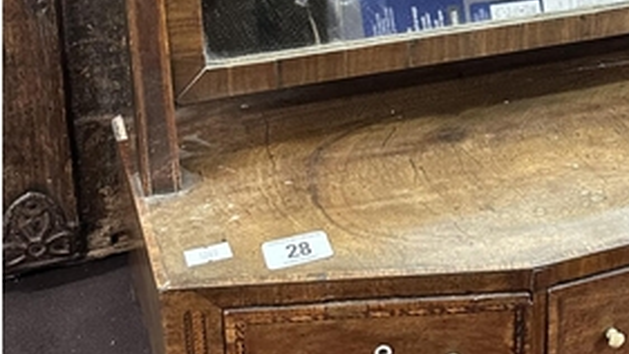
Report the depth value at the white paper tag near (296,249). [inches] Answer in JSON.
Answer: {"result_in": 35.4}
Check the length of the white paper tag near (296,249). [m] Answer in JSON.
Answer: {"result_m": 0.040}
